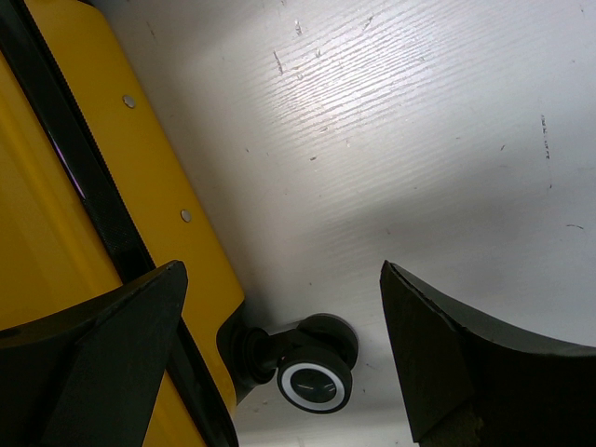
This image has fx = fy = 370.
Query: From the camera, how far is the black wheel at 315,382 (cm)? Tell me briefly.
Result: 25.7 centimeters.
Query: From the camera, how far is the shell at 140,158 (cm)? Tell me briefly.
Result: 24.3 centimeters.
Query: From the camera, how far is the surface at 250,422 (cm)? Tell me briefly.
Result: 36.0 centimeters.
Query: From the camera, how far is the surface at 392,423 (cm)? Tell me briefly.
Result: 30.5 centimeters.
